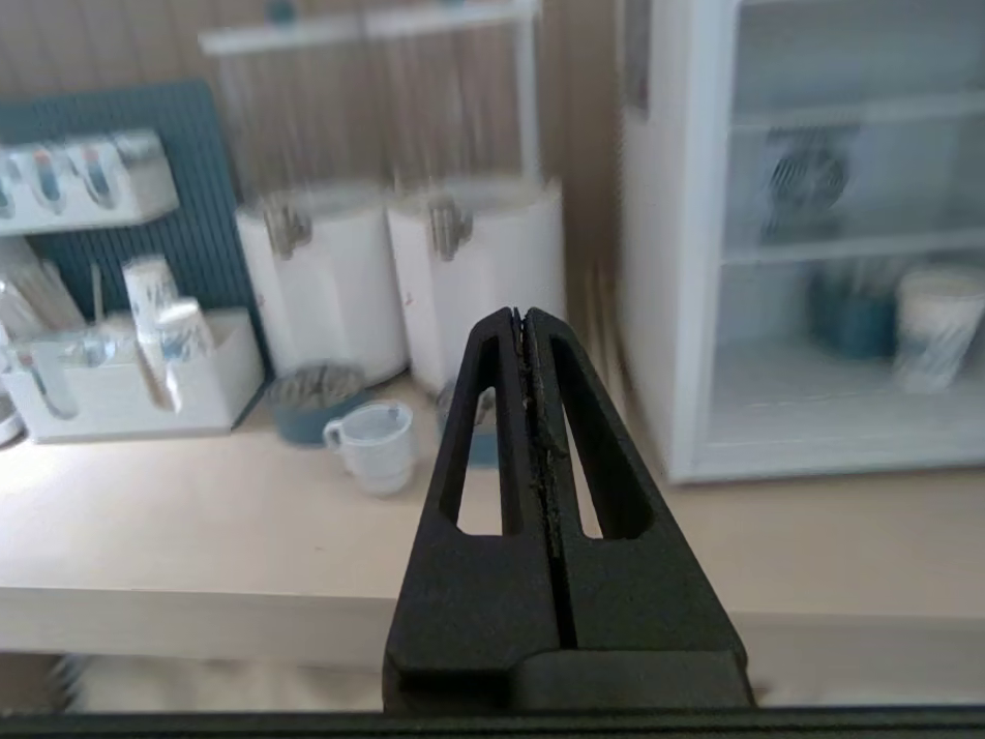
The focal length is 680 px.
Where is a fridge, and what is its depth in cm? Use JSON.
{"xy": [901, 114], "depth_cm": 65.9}
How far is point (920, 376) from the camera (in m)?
0.662
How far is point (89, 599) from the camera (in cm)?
63.0
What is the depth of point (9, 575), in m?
0.650
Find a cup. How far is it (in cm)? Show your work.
Position in the image: (367, 435)
Endpoints: (359, 408), (398, 491)
Size in pixels = √((398 - 359)² + (491 - 408)²) = 92 px
Actual size ≈ 9.7 cm
Distance from the camera = focal length × actual size / size in pixels = 680 × 9.7 / 92 = 71.7 cm
